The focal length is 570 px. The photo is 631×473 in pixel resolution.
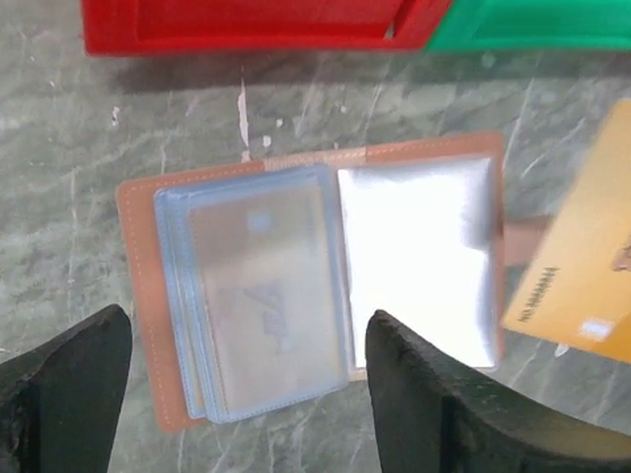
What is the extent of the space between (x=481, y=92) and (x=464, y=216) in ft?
0.198

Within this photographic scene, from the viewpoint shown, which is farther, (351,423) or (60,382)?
(351,423)

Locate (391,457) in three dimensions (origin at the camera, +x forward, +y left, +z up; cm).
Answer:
(12.1, -1.6, -4.7)

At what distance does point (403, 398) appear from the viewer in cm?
11.1

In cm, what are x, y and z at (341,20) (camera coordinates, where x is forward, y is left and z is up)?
(19.4, -0.8, 7.2)

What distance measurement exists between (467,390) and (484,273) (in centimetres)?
17.0

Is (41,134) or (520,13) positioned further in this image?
(520,13)

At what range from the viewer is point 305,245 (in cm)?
23.1

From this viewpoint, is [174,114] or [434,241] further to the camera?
[434,241]

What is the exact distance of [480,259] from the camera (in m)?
0.257

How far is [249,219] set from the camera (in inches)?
8.52

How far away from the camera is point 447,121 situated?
0.862 feet

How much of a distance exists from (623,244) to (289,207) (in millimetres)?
113

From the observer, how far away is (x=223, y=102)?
0.718 feet

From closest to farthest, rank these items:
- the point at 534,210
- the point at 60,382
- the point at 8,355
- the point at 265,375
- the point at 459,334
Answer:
the point at 60,382
the point at 8,355
the point at 265,375
the point at 459,334
the point at 534,210

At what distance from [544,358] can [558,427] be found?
0.257 m

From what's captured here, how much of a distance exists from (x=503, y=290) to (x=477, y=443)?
20.5 cm

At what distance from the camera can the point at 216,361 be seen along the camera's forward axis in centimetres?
22.2

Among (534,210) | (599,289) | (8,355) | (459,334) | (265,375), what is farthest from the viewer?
(534,210)

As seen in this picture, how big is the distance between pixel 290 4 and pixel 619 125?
0.101 metres

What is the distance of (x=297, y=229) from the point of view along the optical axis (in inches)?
8.96

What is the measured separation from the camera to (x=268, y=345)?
0.753 ft

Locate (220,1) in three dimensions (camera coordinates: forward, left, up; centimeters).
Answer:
(17.3, 2.9, 7.1)
